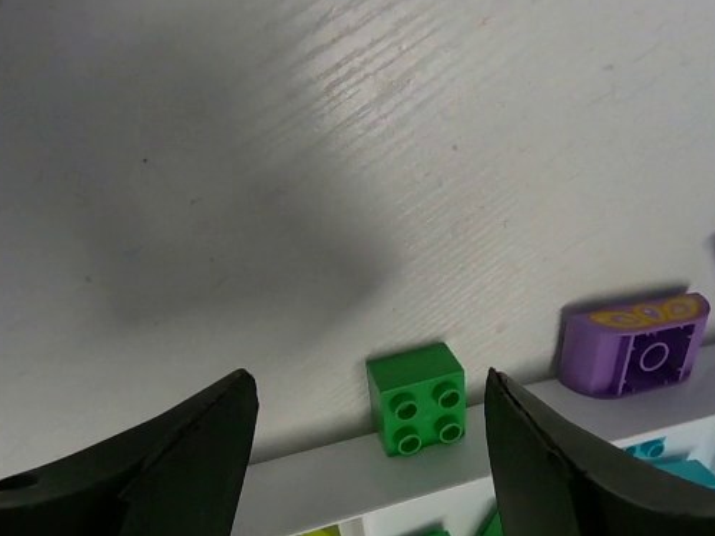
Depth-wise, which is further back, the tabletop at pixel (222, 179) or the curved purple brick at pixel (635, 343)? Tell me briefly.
Looks like the curved purple brick.

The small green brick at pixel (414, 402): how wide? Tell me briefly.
3.4 centimeters

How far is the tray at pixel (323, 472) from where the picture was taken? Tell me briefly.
Looks like 20.7 centimeters.

